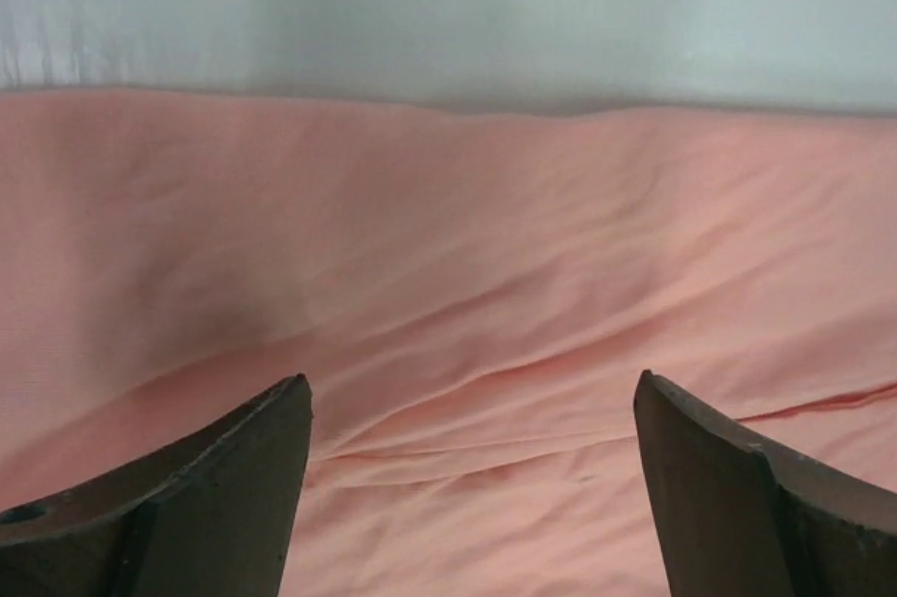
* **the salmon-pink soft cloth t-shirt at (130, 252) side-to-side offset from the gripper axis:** left by 7 cm
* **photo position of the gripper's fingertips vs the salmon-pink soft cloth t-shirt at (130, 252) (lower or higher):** lower
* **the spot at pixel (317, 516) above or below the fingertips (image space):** below
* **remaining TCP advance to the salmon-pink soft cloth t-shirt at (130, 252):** 2 cm
